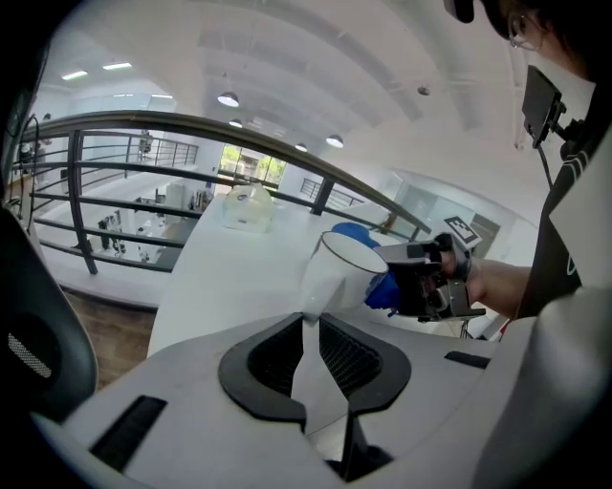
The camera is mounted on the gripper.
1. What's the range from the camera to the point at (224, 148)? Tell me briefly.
5226 mm, roughly.
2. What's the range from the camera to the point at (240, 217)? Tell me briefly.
279 mm, roughly.
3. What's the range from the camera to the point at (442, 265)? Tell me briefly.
164 mm, roughly.
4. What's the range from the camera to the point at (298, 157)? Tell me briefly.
567 mm, roughly.
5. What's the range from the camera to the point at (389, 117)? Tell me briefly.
3219 mm, roughly.
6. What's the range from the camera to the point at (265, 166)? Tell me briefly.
6094 mm, roughly.
